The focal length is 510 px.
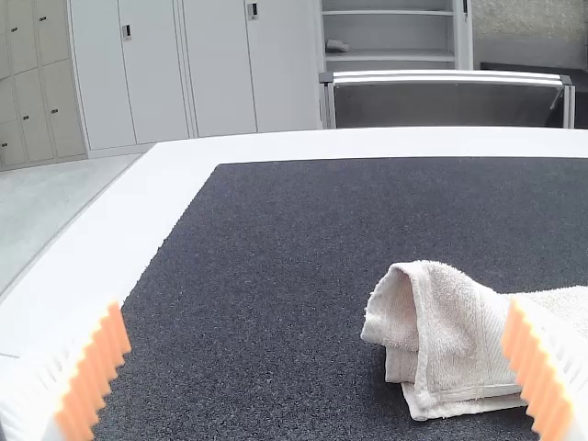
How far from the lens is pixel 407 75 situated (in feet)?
4.650

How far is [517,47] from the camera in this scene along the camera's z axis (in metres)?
3.784

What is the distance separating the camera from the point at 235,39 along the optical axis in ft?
11.252

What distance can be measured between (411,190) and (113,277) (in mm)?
435

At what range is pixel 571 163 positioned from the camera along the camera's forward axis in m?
0.817

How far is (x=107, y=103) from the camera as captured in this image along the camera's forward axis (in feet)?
12.205

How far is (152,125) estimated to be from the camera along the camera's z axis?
379.4 cm

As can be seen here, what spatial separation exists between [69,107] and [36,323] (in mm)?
3949

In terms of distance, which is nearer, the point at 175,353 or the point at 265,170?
the point at 175,353

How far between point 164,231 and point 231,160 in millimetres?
302

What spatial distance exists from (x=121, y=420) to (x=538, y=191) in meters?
0.647

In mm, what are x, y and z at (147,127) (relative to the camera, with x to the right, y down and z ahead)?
(-1394, -823, 3801)

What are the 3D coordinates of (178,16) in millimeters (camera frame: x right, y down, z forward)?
(-1064, -1595, 3359)

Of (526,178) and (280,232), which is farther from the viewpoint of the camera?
(526,178)

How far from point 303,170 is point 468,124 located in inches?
31.53

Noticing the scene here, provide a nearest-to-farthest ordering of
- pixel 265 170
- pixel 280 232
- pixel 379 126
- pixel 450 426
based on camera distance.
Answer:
pixel 450 426 < pixel 280 232 < pixel 265 170 < pixel 379 126

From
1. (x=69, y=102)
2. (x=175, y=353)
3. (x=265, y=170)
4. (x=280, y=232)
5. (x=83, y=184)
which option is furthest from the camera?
(x=69, y=102)

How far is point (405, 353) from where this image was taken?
366mm

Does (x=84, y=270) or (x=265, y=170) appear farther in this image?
(x=265, y=170)

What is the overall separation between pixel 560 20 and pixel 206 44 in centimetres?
301.4

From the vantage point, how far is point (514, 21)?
3676mm

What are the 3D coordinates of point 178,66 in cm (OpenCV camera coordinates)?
(-108.1, -124.1, 355.2)

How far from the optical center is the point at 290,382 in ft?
1.282
